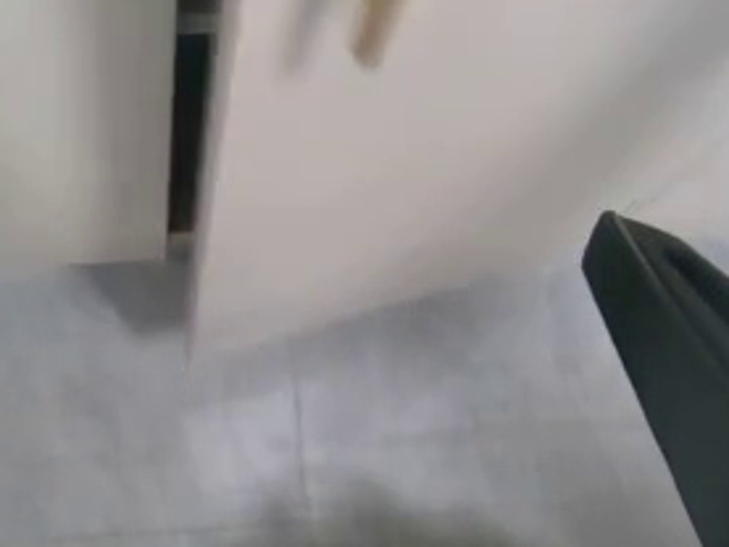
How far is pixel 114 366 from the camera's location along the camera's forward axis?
787 mm

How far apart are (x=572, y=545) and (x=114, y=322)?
1.551ft

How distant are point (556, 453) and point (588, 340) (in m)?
0.13

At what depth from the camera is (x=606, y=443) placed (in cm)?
87.6

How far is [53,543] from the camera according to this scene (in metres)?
0.71

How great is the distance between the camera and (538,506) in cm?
83.0

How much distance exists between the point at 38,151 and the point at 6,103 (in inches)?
2.26

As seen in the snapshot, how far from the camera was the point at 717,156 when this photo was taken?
27.94 inches

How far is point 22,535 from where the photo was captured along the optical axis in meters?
0.71

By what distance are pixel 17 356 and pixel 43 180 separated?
0.863 feet

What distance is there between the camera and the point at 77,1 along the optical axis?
422 mm

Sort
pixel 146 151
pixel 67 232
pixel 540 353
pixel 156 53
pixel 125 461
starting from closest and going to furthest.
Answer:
pixel 156 53 → pixel 146 151 → pixel 67 232 → pixel 125 461 → pixel 540 353

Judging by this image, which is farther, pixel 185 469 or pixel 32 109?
pixel 185 469

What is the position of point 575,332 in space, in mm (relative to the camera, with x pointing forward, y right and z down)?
(925, 207, 61)

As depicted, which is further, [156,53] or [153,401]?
[153,401]

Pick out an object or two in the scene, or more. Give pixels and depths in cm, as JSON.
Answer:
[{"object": "grey floor", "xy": [161, 490], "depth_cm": 75.2}]

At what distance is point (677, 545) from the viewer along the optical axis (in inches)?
33.47

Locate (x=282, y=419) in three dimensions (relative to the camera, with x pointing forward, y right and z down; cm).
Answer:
(80.8, -8.0, 13.8)
